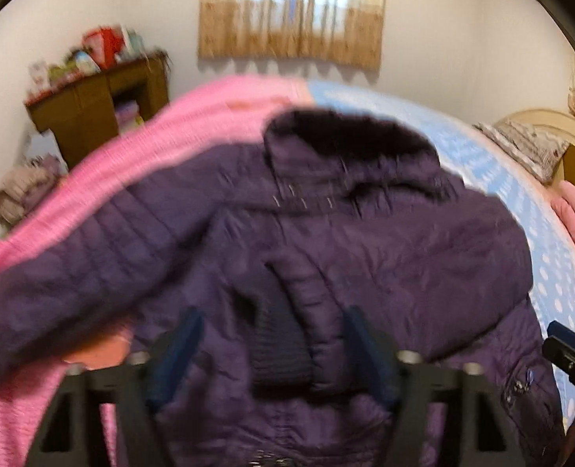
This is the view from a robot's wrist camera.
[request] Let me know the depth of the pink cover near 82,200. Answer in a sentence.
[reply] Its depth is about 21.6 centimetres.
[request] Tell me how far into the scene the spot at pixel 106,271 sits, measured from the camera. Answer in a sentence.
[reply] It's roughly 13.8 centimetres from the lens.
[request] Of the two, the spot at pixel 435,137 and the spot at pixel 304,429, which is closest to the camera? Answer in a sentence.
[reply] It's the spot at pixel 304,429.
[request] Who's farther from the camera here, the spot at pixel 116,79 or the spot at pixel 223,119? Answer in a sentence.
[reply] It would be the spot at pixel 116,79.
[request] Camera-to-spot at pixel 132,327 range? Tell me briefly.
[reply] 13.4 centimetres from the camera.
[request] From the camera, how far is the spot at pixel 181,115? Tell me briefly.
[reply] Estimated at 44.1 centimetres.
